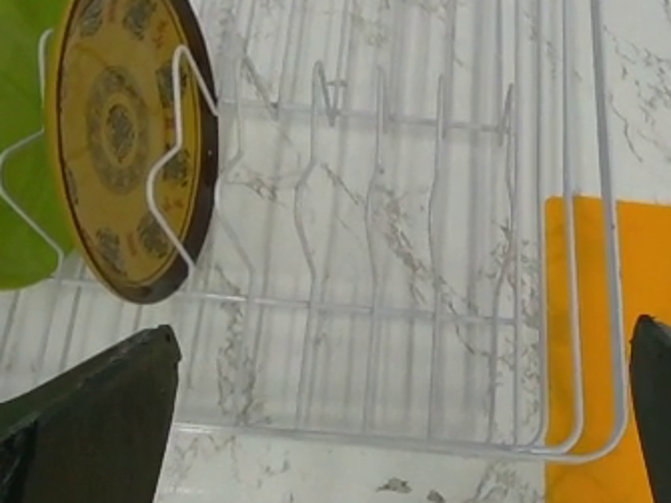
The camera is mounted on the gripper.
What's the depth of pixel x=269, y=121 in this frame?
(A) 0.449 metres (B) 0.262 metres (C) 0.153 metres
(A)
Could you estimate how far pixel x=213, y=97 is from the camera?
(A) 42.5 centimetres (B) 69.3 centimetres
(A)
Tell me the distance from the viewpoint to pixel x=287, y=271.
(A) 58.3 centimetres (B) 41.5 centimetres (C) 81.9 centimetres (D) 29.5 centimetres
(B)
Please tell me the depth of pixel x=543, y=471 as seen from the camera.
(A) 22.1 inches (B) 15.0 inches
(B)
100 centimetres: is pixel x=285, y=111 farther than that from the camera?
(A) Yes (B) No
(B)
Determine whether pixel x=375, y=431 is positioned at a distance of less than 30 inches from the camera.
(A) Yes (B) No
(A)
